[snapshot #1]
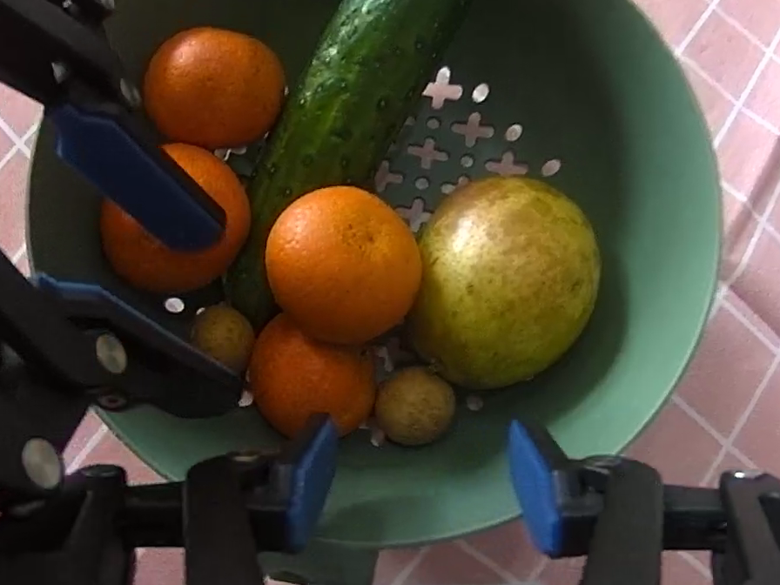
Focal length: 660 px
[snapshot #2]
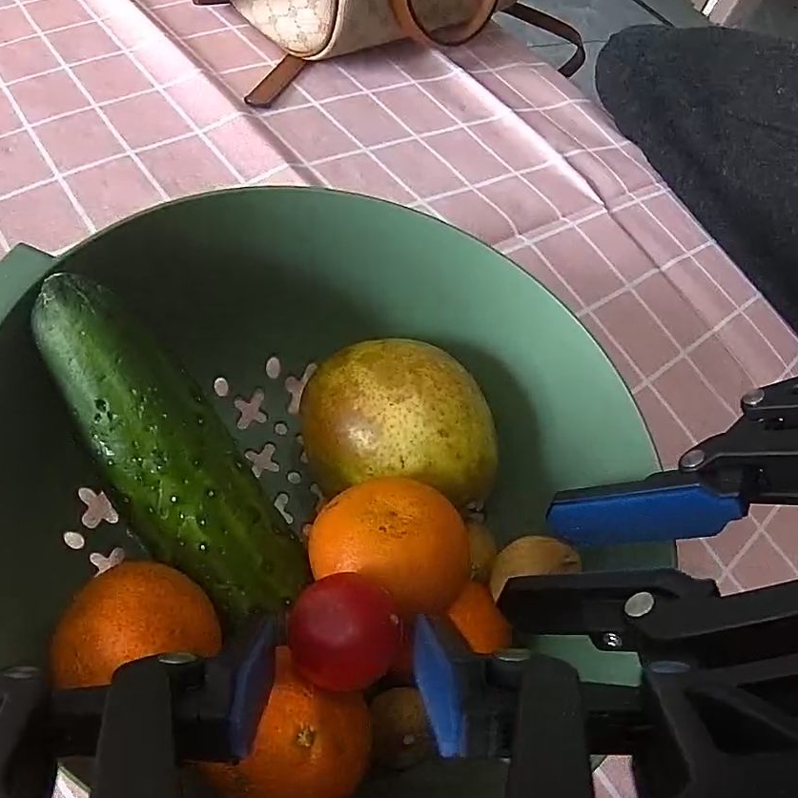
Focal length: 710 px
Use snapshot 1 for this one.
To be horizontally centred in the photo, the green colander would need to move left.
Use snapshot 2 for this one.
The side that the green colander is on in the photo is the left.
